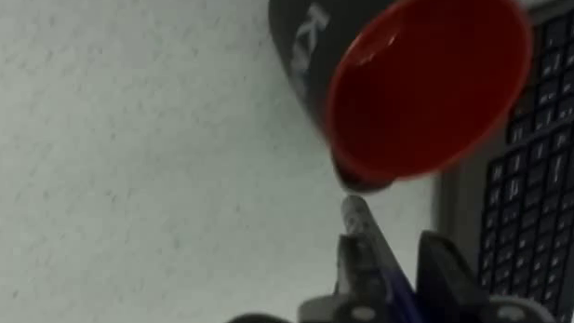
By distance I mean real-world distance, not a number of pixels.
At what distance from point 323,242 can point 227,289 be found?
0.211ft

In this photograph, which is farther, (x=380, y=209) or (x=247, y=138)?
(x=380, y=209)

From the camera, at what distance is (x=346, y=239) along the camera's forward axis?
16.5 centimetres

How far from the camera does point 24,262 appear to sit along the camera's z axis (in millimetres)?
332

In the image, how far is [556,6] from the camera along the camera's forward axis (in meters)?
0.37

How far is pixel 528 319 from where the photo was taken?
0.13m

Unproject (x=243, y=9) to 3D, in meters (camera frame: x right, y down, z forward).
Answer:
(-0.020, -0.068, 0.310)

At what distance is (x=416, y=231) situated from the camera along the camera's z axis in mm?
441

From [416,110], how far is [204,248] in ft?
0.47

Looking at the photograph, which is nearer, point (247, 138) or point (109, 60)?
point (109, 60)

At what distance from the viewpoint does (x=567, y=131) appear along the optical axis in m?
0.43

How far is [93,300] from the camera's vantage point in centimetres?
36.1

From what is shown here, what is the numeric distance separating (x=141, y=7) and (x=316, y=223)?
169 mm

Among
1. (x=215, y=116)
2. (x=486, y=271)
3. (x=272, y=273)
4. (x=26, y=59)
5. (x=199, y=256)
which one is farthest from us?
(x=486, y=271)

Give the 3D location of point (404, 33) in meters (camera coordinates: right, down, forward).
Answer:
(0.055, -0.060, 0.328)

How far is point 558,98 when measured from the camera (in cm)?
40.9

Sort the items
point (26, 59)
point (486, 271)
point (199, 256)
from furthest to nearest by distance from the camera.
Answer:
point (486, 271), point (199, 256), point (26, 59)

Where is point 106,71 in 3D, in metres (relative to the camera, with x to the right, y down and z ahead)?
(-0.079, -0.039, 0.299)

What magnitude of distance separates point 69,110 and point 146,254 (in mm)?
96

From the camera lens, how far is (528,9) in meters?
0.38

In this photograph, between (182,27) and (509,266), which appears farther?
(509,266)

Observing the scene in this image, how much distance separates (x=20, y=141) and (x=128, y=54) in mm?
61
